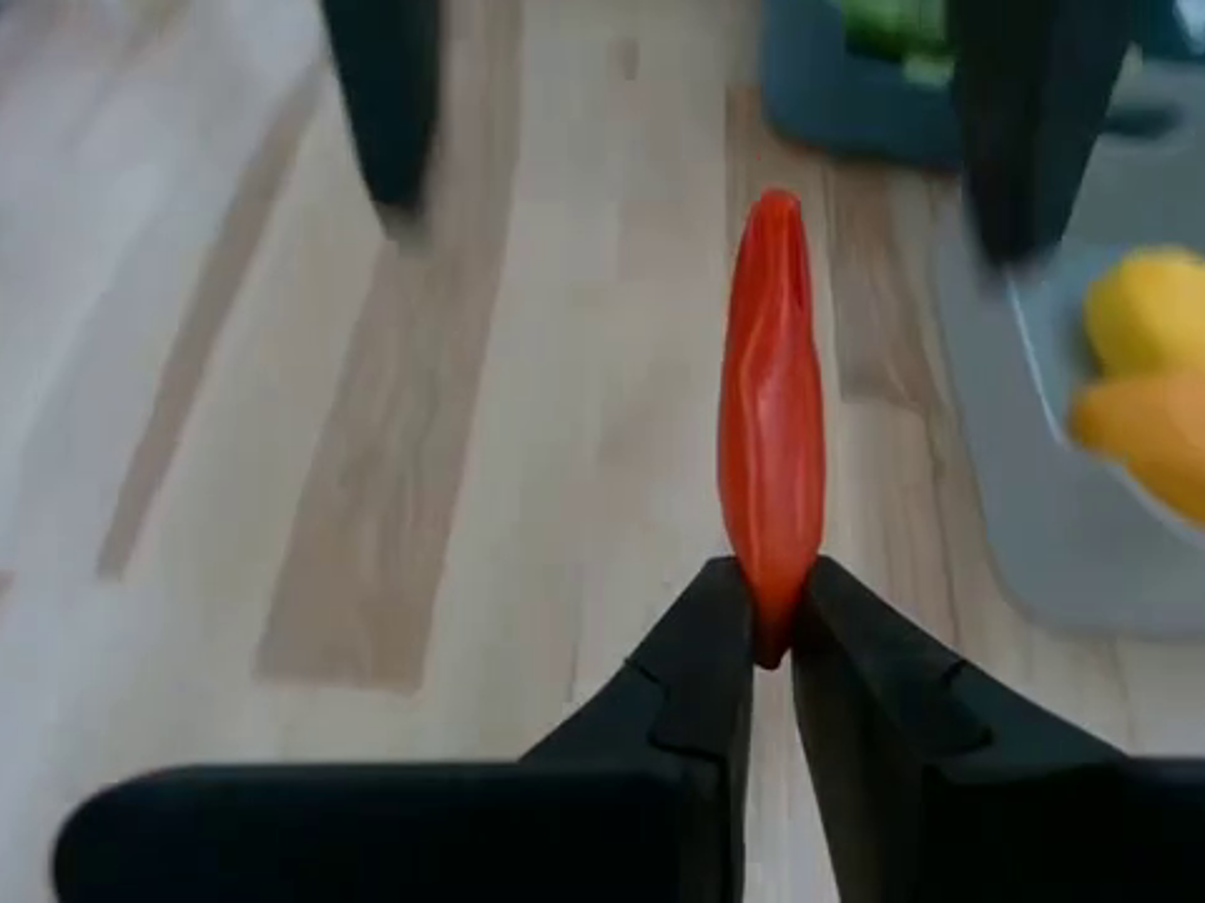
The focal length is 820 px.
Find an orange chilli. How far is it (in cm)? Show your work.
Position in the image: (771, 415)
Opposite edges: (771, 191), (771, 665)
Size in the image = 665 − 191 = 474 px
Actual size ≈ 6.1 cm
Distance from the camera = focal length × actual size ÷ size in the image = 820 × 6.1 ÷ 474 = 10.6 cm
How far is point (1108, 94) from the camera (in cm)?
9.1
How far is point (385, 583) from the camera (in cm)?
24.5
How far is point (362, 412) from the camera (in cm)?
27.4
